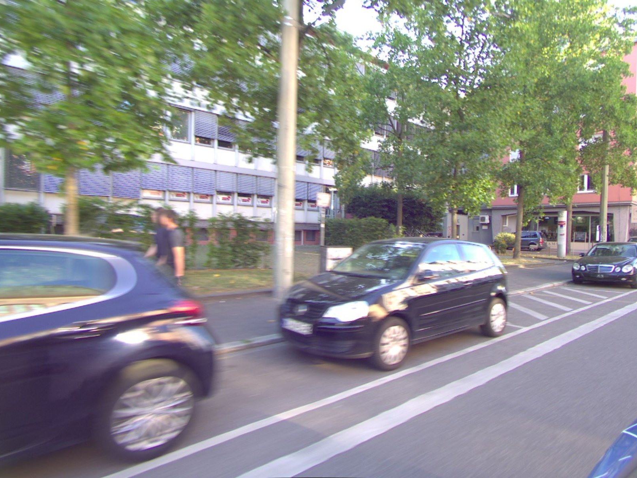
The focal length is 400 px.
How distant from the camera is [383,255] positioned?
525 cm

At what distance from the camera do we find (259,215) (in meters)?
12.5

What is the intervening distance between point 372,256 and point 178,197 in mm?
19723

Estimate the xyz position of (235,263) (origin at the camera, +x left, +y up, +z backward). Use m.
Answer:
(2.61, -0.75, -12.37)

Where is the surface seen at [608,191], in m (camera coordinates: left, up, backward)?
(-18.11, 2.89, -24.64)

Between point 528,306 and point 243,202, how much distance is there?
19916 millimetres

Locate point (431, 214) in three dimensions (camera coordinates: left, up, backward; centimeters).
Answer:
(-712, 148, -2492)

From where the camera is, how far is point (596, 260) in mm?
12771

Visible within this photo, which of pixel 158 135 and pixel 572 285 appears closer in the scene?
pixel 158 135

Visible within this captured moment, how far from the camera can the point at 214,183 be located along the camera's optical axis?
2402 cm

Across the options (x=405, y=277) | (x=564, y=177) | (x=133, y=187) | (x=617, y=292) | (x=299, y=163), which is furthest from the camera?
(x=299, y=163)

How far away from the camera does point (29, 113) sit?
6088mm

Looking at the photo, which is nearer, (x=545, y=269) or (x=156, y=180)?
(x=545, y=269)

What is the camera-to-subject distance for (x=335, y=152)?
13.6 meters

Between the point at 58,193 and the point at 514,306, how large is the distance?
65.8 ft

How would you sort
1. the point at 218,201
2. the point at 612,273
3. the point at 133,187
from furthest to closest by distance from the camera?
the point at 218,201
the point at 133,187
the point at 612,273

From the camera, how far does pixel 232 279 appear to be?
9536mm

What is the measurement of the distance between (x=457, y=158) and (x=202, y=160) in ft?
48.6

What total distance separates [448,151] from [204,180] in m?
14.9

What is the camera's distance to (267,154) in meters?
9.06

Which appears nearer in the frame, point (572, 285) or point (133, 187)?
point (572, 285)

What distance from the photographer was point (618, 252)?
13.4 meters

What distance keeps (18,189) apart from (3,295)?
1859 cm
